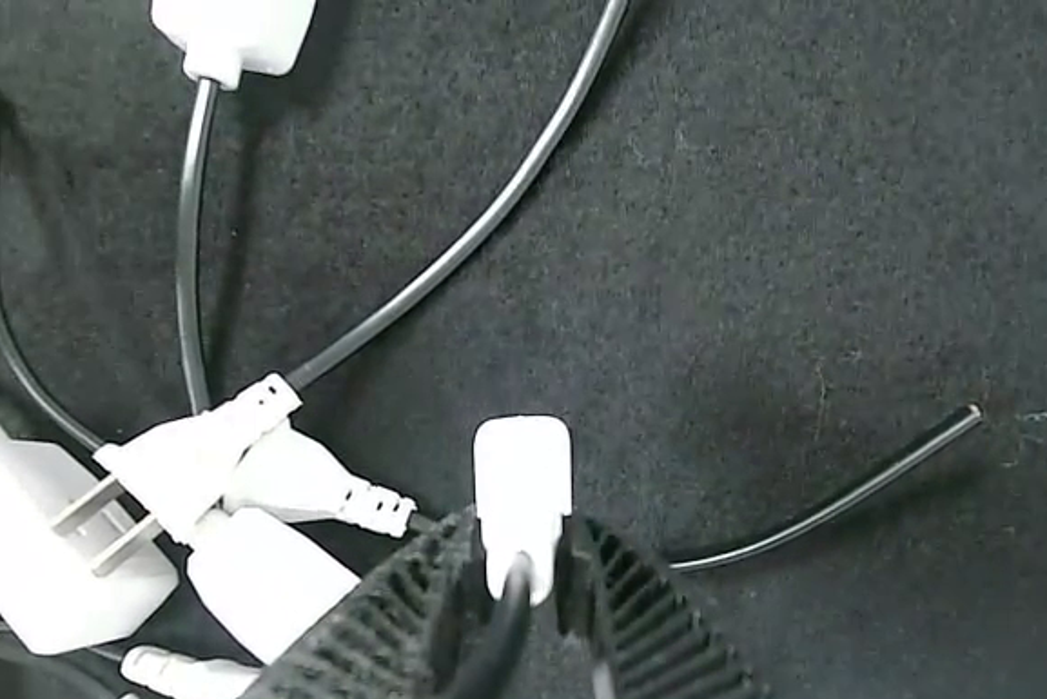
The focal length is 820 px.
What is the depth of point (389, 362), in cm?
18.9
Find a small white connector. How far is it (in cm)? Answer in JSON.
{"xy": [205, 689], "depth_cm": 17.8}
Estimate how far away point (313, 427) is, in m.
0.19
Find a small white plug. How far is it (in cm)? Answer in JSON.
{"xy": [285, 476], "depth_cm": 17.9}
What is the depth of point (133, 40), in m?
0.20
